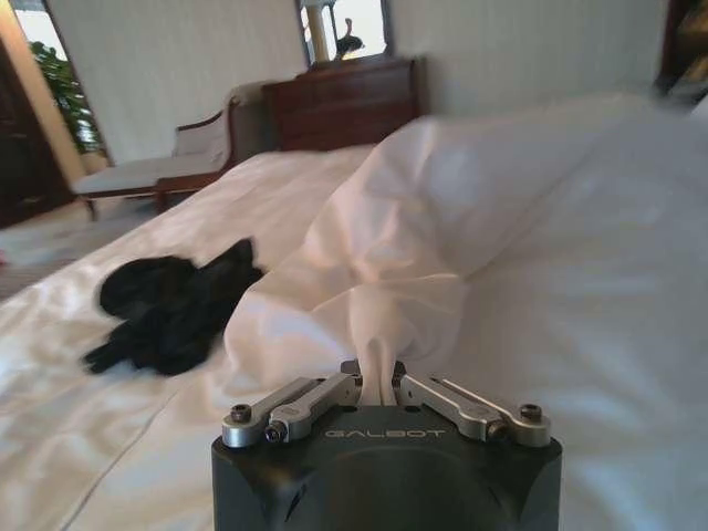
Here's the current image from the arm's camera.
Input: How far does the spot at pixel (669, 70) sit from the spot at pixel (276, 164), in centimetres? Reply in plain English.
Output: About 281 centimetres.
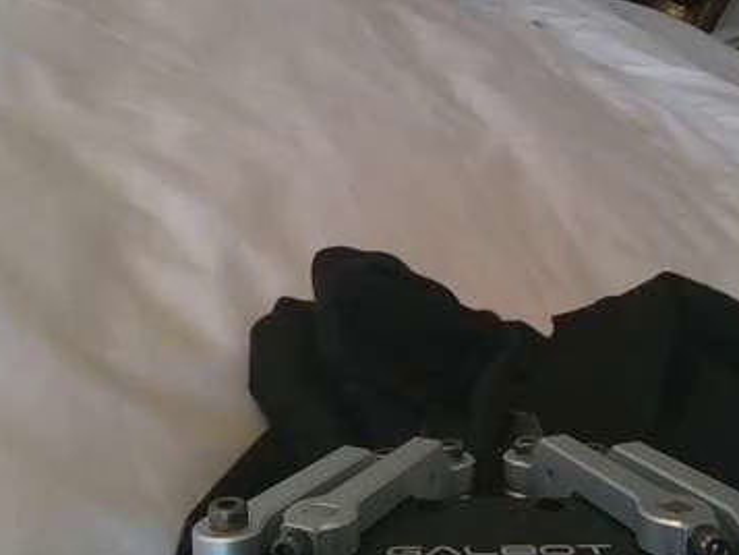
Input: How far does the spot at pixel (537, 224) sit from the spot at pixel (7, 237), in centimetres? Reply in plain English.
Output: About 33 centimetres.
